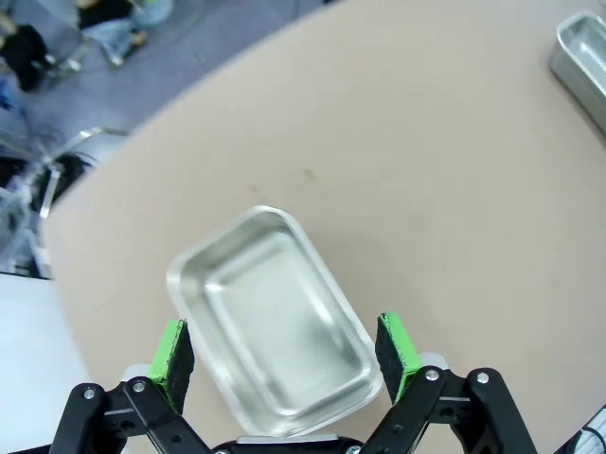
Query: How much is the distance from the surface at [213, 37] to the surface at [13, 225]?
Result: roughly 152.2 cm
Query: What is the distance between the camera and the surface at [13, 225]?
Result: 148.9 cm.
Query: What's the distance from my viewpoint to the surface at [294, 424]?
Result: Its depth is about 30.3 cm.
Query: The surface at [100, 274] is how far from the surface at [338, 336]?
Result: Close to 29.4 cm.
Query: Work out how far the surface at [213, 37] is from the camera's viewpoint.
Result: Estimated at 151.3 cm.
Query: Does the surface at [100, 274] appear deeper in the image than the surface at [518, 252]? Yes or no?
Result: yes
